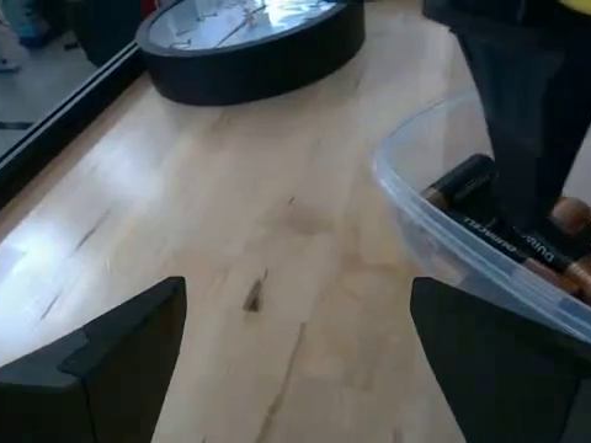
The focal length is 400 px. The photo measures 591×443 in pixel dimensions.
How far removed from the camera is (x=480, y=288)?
0.516ft

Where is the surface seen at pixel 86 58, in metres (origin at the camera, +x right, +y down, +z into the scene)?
(-1.483, -1.161, 2.708)

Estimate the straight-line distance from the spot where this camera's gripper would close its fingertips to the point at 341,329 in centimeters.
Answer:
6.3

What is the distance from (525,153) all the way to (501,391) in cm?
7.4

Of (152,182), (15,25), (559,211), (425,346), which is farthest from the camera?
(15,25)

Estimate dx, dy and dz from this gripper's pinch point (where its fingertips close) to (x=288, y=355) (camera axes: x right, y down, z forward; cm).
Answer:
(-0.3, 3.3, 4.9)

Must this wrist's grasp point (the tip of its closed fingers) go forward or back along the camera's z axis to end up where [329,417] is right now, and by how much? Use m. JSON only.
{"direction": "forward", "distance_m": 0.031}

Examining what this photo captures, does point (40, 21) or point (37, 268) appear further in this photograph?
point (40, 21)

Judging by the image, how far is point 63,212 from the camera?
24.7cm

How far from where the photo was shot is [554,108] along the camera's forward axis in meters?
0.106

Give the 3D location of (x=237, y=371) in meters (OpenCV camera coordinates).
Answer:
(-0.024, 0.060, 0.157)

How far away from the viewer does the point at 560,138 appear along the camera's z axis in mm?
113

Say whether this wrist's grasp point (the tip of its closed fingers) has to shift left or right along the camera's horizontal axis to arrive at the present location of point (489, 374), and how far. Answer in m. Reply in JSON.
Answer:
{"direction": "right", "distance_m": 0.037}

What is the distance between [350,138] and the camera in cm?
25.5

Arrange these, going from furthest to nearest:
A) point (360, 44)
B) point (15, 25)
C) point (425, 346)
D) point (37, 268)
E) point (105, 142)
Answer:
point (15, 25)
point (360, 44)
point (105, 142)
point (37, 268)
point (425, 346)

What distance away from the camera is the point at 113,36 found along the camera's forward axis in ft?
7.573

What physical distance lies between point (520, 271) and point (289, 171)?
0.451 feet

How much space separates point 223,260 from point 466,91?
0.194 meters

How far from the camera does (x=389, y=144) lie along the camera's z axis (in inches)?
9.34

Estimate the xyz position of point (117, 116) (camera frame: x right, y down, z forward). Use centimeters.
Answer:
(-15.3, -9.0, 33.0)

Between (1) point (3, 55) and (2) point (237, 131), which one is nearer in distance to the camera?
(2) point (237, 131)

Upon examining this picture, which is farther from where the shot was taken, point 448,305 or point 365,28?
point 365,28

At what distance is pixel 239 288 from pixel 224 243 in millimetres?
32

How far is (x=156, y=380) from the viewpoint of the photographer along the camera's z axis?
0.084 metres

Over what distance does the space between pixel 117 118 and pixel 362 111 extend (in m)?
0.203

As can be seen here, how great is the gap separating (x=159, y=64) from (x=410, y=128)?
0.199m

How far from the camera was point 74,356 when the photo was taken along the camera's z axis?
59 millimetres
